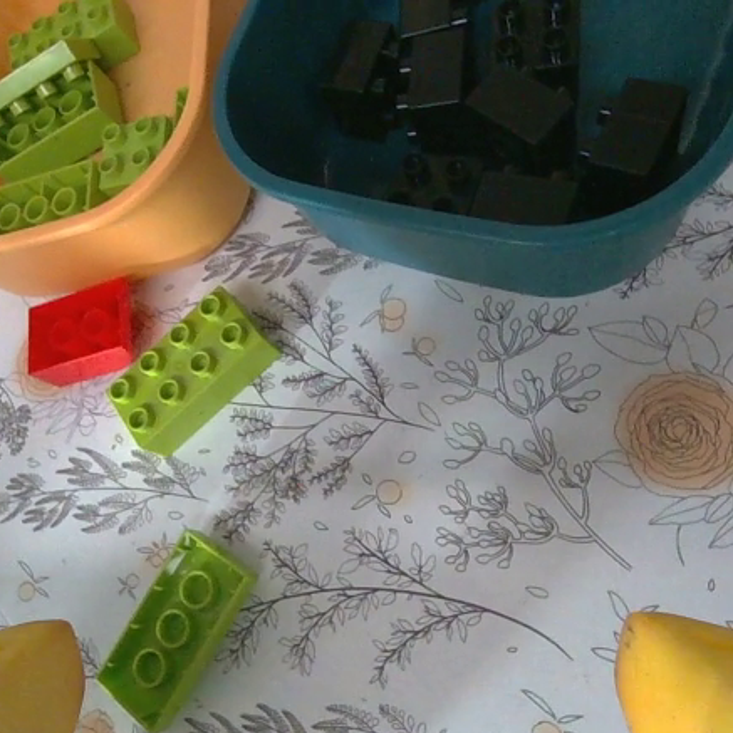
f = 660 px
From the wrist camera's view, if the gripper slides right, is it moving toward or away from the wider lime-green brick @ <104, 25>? away from
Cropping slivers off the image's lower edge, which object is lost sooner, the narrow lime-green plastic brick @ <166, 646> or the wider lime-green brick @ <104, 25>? the narrow lime-green plastic brick
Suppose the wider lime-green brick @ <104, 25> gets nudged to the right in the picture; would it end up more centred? yes
